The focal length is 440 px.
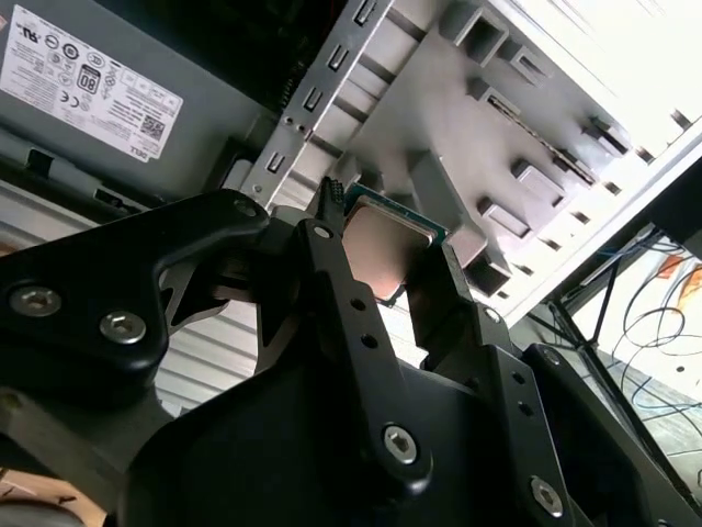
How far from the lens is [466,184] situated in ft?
1.36

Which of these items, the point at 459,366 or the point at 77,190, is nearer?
the point at 459,366

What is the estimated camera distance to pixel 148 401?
0.228ft

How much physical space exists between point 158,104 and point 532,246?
0.39 meters

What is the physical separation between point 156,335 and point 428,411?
1.98 inches

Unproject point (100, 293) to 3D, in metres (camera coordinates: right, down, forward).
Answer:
(-0.041, 0.006, 0.071)

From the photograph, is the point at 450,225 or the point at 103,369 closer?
the point at 103,369

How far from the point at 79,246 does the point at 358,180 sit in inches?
12.46

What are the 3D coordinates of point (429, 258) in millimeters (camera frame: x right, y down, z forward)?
(27, -1, 148)

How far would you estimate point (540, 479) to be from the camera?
7.2 cm

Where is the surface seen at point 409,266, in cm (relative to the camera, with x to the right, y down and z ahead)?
(2.1, 0.2, 15.4)

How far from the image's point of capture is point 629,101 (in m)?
0.38

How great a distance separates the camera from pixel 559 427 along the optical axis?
0.341 ft

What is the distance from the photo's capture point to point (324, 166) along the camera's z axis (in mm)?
405

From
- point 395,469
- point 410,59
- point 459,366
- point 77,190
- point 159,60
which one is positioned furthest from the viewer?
point 410,59

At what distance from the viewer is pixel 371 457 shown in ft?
0.20

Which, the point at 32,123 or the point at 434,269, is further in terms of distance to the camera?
the point at 32,123

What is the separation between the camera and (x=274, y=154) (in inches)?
8.70

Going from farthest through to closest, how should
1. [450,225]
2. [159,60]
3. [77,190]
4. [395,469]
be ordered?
[450,225]
[77,190]
[159,60]
[395,469]

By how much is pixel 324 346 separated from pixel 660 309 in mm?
1808

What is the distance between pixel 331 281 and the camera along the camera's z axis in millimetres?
94

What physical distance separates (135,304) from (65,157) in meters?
0.20

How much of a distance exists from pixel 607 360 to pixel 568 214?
1513 millimetres
